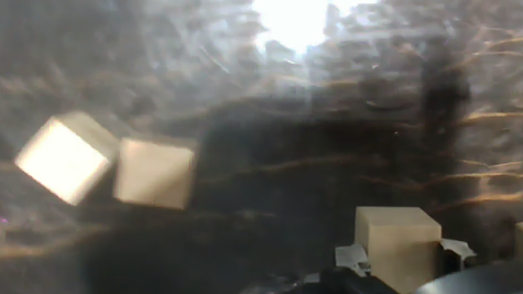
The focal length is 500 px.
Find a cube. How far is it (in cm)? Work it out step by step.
Pixel: (66, 156)
Edge pixels: (44, 186), (95, 122)
Size in pixels = sqrt((95 - 44)**2 + (186 - 122)**2) = 82 px
True size ~ 3.7 cm
Depth = focal length * true size / size in pixels = 500 * 3.7 / 82 = 22.6 cm
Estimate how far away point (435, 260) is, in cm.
18.6
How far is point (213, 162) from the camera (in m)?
0.26
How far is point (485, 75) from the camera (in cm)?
26.7
